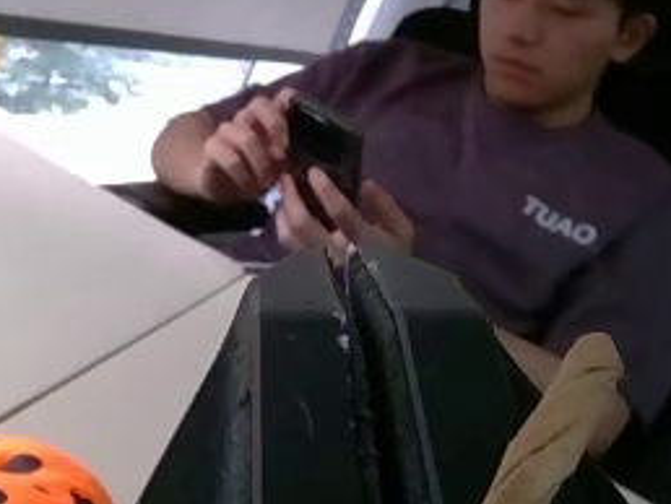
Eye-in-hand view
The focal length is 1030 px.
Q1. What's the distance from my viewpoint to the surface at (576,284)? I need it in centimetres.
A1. 106.7 cm.

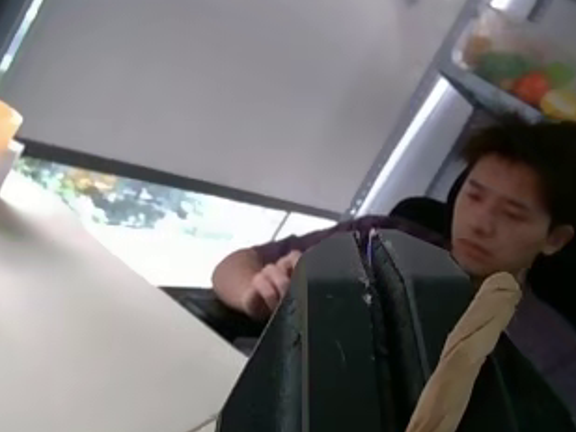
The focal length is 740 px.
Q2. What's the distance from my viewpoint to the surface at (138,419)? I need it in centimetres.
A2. 48.9 cm.

